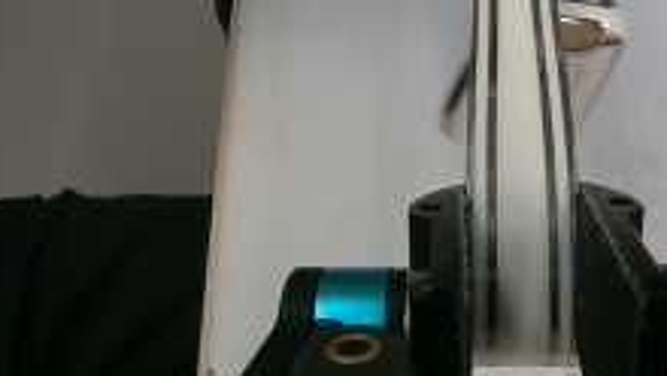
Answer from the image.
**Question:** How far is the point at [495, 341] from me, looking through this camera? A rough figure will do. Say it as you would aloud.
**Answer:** Four inches

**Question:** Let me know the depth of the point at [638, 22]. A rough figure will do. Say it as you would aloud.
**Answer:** Thirteen inches

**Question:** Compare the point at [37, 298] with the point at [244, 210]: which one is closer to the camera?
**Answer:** The point at [244, 210]

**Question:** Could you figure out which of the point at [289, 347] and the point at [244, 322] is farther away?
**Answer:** The point at [244, 322]

